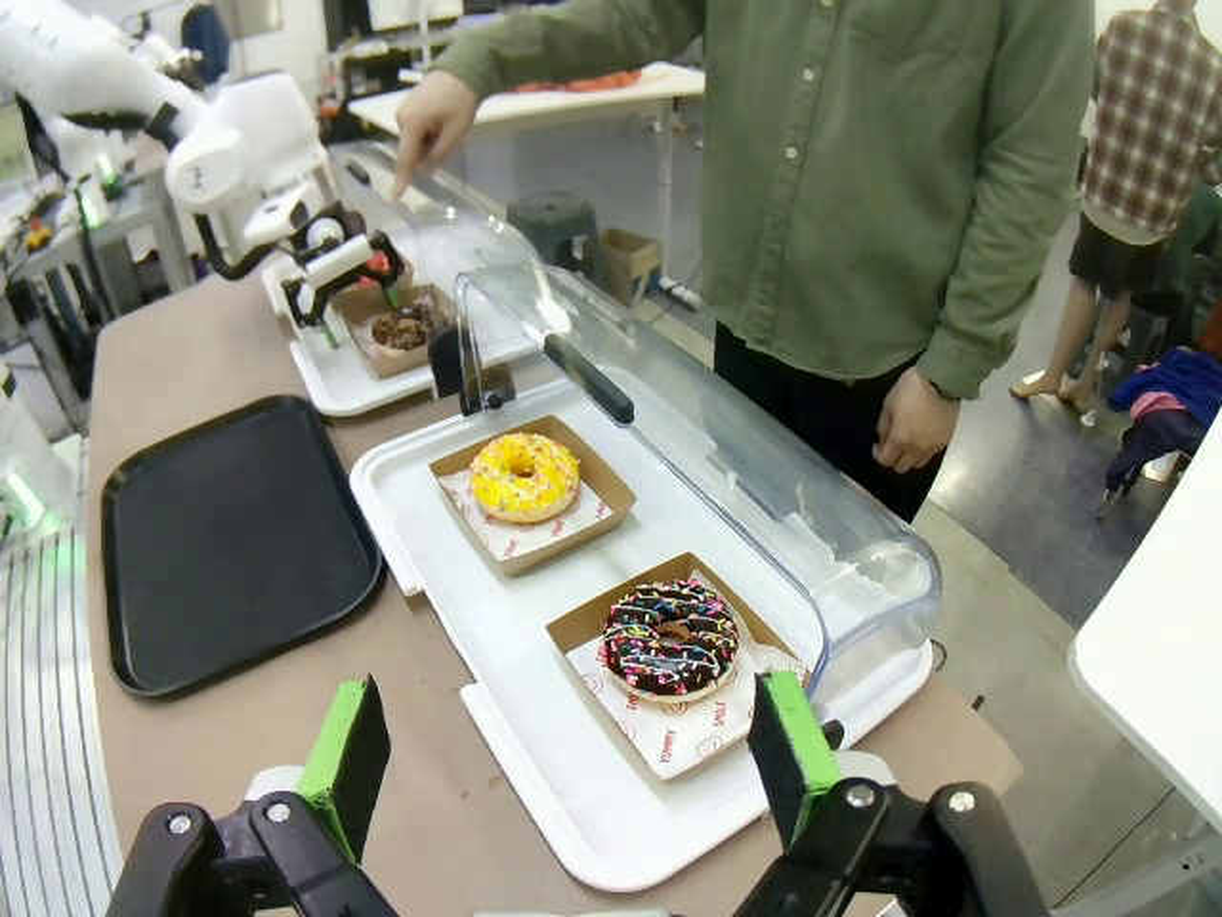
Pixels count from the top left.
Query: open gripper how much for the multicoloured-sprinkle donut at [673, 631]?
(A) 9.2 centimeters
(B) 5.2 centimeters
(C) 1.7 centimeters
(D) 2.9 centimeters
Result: (A)
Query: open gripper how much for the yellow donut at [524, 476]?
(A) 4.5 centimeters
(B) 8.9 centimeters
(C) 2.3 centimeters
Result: (B)
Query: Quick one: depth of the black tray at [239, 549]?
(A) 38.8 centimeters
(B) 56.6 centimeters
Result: (B)
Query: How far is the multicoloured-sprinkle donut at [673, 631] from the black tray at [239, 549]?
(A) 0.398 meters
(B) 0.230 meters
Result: (A)
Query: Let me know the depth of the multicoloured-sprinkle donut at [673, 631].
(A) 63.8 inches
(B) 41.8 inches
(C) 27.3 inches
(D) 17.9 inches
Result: (D)
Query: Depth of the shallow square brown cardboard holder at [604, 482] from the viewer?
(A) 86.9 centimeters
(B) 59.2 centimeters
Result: (B)
